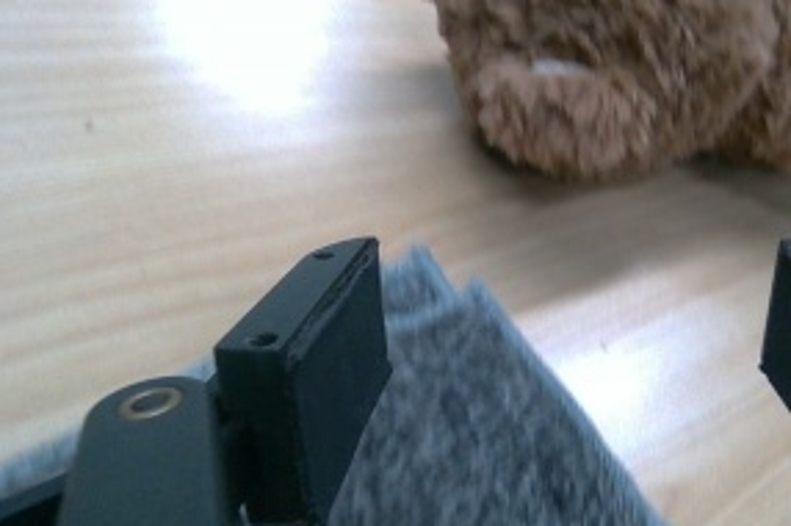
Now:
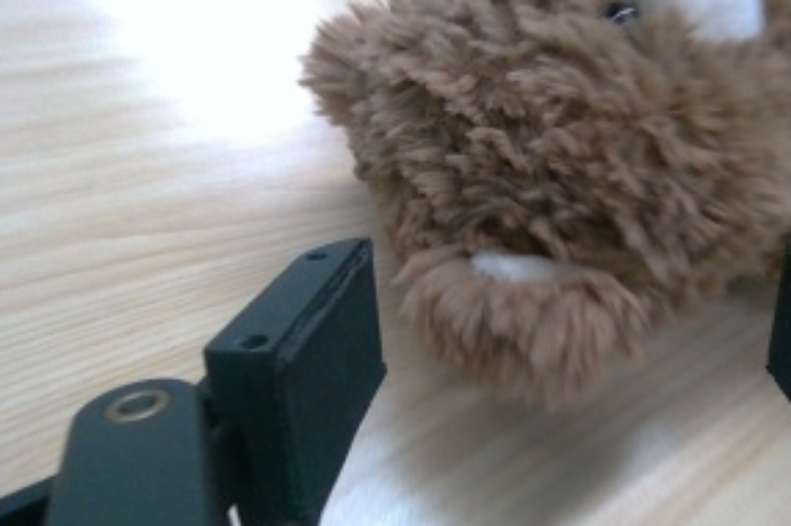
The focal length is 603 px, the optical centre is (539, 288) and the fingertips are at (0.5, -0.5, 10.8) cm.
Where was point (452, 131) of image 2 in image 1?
out of view
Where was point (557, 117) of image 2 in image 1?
out of view
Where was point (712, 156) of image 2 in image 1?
[708, 2]
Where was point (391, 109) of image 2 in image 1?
out of view
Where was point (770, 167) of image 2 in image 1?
[750, 23]
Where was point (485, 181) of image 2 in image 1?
[548, 8]
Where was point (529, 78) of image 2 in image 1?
out of view
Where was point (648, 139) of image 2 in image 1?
out of view
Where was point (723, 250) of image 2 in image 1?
[709, 73]
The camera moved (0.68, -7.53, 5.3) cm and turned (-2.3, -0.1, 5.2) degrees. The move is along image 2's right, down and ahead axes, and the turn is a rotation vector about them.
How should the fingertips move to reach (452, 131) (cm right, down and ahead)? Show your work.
Match in image 1: out of view, so can't triangulate
Depth ≈ 15.3 cm
Right of the camera = (x - centre x) * depth / focal length = (452 - 539) * 15.3 / 603 = -2.2 cm
Down from the camera = (y - centre y) * depth / focal length = (131 - 288) * 15.3 / 603 = -4.0 cm
From the fingertips = (right, down, depth) - fingertips = (-2.2, -4.0, 15.3) - (0.5, -0.5, 10.8) = (-2.7, -3.5, 4.5) cm
Is that point where the fingertips would close? no
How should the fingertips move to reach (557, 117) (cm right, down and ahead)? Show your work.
Match in image 1: out of view, so can't triangulate
Depth ≈ 14.4 cm
Right of the camera = (x - centre x) * depth / focal length = (557 - 539) * 14.4 / 603 = 0.4 cm
Down from the camera = (y - centre y) * depth / focal length = (117 - 288) * 14.4 / 603 = -4.1 cm
From the fingertips = (right, down, depth) - fingertips = (0.4, -4.1, 14.4) - (0.5, -0.5, 10.8) = (-0.1, -3.6, 3.6) cm
Is that point where the fingertips would close? no
